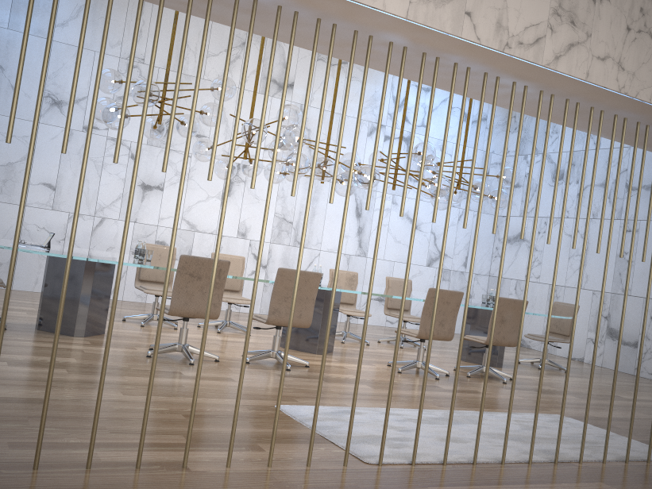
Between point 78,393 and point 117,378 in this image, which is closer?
point 78,393

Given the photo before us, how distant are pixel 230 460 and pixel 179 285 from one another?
2997 mm

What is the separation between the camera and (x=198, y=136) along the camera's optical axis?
37.7 feet

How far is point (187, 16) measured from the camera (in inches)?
137

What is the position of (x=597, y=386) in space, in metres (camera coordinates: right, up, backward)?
(3.52, -1.85, -9.29)

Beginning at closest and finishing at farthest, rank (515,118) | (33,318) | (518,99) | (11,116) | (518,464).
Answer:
(11,116) < (518,464) < (518,99) < (33,318) < (515,118)

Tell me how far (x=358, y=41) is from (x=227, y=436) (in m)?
2.54

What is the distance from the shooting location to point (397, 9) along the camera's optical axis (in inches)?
147

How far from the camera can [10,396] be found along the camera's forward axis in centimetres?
444

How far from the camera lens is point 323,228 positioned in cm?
1270

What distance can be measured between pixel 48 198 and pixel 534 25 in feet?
27.1

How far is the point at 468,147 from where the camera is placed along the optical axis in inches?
558

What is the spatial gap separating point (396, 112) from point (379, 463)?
2.06 metres

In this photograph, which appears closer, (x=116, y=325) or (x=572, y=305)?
(x=116, y=325)

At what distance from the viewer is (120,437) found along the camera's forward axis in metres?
3.94

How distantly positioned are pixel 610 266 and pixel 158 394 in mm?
9243

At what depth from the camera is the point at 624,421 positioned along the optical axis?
6.95m

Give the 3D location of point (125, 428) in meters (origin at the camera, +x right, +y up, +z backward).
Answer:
(-1.18, -1.08, -4.14)

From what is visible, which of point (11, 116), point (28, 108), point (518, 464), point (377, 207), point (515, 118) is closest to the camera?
point (11, 116)

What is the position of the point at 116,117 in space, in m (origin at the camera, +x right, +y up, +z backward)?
(-2.11, 1.28, -7.00)

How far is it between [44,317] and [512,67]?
17.0ft

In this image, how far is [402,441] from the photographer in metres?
4.74
